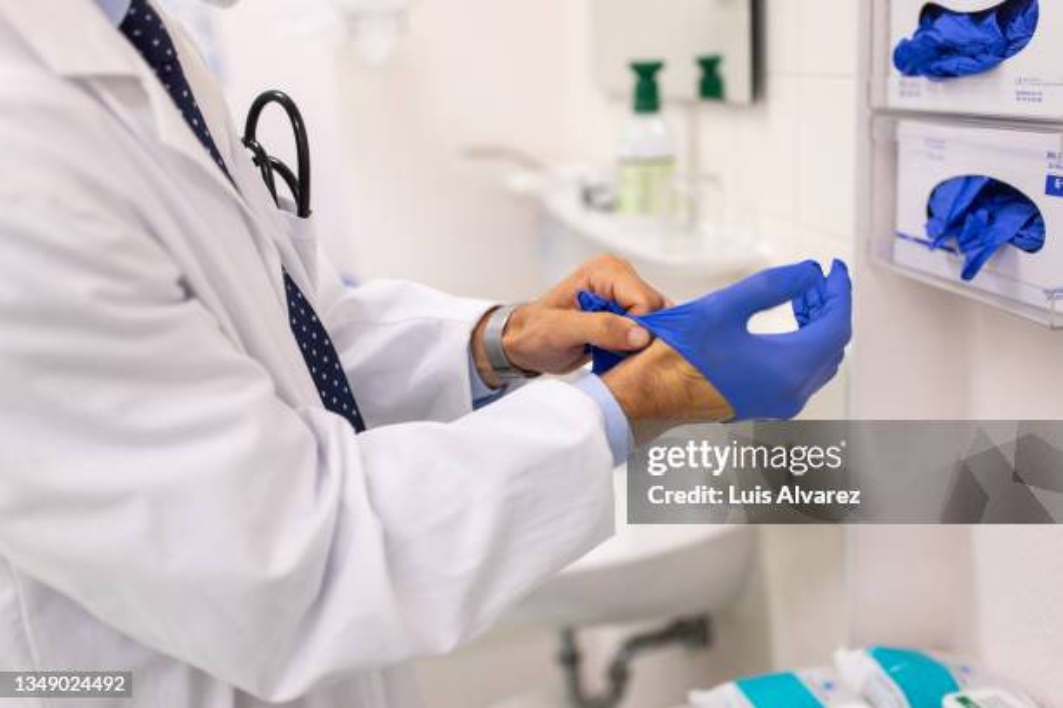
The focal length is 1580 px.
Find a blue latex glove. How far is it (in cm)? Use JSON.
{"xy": [758, 354], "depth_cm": 116.1}
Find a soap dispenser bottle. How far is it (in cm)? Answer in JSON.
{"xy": [647, 151], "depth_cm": 187.7}
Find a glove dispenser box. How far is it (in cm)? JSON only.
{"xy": [996, 163], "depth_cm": 121.2}
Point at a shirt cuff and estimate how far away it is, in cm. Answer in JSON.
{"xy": [610, 417], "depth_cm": 117.9}
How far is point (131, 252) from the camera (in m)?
1.04
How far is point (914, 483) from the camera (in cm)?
140.9
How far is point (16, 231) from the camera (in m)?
0.99
